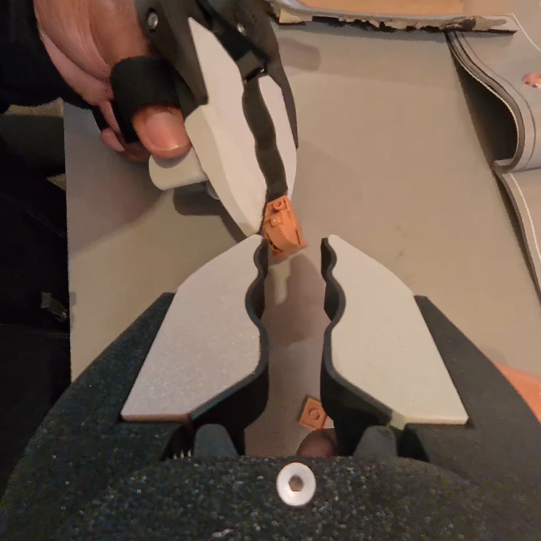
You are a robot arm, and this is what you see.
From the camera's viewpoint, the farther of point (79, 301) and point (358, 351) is point (79, 301).
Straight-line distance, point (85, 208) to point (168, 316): 19.3 cm.
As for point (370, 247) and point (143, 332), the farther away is point (370, 247).
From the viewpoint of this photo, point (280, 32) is 26.5 cm away.
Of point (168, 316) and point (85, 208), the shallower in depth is point (168, 316).
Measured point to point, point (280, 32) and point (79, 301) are 26.2 cm apart.
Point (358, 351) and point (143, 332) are 5.3 cm apart.
